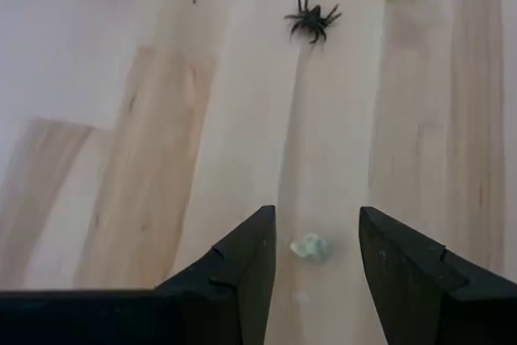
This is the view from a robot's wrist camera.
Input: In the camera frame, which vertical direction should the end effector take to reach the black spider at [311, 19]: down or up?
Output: up
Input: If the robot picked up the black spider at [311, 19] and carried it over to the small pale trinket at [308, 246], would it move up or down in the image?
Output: down
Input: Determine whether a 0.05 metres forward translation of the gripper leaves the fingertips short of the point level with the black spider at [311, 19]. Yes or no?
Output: yes
